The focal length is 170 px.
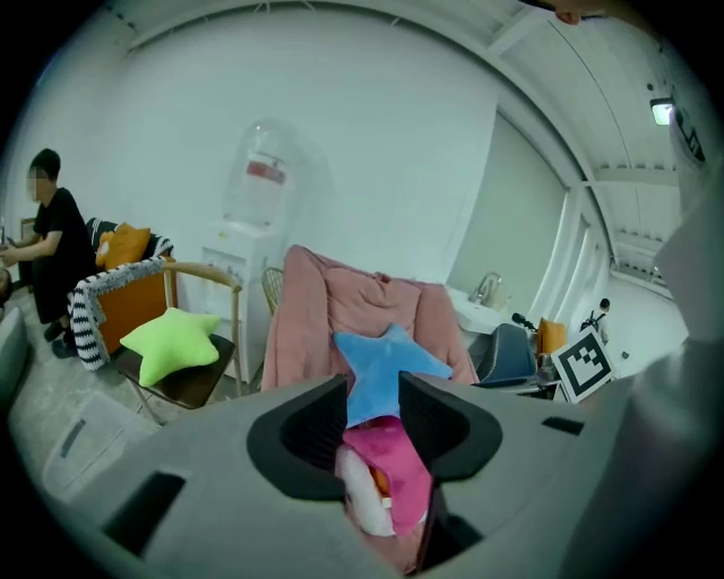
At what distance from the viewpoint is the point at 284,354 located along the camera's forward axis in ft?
0.941

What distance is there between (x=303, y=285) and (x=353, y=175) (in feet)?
2.463

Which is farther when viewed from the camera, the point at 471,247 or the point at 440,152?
the point at 471,247

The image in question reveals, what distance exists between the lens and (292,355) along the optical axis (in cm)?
29.4

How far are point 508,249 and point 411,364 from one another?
4.688ft

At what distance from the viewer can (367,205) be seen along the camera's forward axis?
879 mm

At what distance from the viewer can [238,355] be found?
0.571m

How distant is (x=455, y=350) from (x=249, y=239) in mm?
886

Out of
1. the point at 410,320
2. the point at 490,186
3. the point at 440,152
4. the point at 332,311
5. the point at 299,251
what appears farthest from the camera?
the point at 490,186

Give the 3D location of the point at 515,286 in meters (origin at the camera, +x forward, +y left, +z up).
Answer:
(1.300, -1.347, 0.031)

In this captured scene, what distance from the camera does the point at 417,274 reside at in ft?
3.456

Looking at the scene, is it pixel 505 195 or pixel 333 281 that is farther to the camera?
pixel 505 195

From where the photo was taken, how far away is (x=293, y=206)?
2.655 feet

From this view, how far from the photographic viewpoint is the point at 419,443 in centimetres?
8.0

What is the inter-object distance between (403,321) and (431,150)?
1011mm

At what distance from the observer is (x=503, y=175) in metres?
0.993

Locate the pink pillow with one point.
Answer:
(395,469)

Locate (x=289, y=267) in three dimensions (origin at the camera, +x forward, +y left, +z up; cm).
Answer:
(38.7, 19.0, 5.4)
